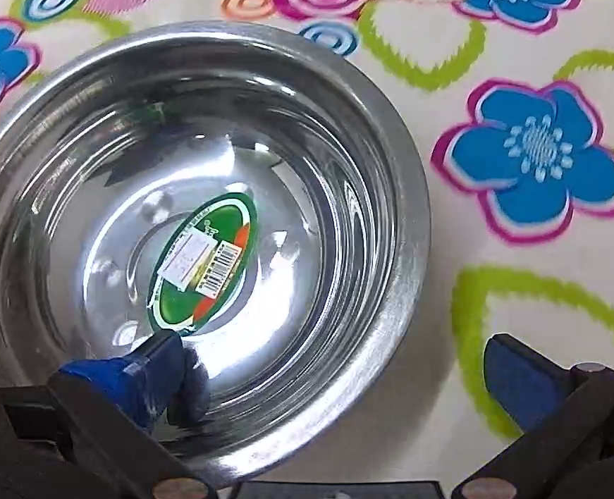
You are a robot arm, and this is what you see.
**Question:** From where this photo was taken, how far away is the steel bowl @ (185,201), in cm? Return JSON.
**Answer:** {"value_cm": 16.0}

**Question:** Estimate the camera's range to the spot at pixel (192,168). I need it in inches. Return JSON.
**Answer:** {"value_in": 6.4}

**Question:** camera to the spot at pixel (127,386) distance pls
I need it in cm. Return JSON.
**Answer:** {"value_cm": 9.8}

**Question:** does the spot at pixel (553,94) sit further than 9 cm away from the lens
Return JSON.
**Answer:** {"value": true}

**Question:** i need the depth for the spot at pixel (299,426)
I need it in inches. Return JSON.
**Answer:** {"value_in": 4.2}

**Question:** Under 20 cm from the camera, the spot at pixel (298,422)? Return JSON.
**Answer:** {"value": true}

